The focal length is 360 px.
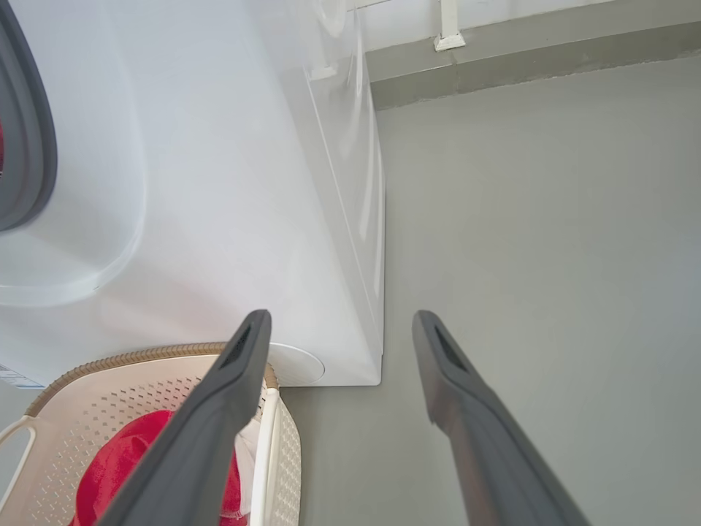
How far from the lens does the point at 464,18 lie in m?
1.05

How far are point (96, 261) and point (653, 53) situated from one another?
1164 mm

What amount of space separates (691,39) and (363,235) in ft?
3.24

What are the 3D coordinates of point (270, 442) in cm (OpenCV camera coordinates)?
(-6.0, 13.4, 25.6)

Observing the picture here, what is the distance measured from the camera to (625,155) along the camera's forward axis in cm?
65.2

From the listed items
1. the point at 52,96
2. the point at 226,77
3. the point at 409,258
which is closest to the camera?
the point at 226,77

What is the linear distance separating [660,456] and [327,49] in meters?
0.48

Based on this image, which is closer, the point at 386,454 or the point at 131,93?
the point at 131,93

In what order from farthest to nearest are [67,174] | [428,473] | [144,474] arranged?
[428,473]
[67,174]
[144,474]

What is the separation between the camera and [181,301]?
1.030ft

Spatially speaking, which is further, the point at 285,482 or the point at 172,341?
the point at 172,341

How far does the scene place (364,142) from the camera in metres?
0.46

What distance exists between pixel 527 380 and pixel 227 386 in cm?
42.6

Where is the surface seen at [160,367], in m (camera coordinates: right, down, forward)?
(-0.211, 0.116, 0.379)

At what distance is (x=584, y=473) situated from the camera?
0.34 m

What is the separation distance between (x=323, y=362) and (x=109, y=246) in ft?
0.76

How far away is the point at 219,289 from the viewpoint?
30.0 cm

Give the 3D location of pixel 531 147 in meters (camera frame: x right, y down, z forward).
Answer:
(0.349, -0.221, 0.727)

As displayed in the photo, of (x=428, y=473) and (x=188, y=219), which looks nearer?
(x=188, y=219)

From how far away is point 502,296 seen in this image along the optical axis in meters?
0.50

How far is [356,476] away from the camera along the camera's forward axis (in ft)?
1.23

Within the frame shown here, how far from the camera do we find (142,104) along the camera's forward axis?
19.0 centimetres

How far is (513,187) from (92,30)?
2.085ft
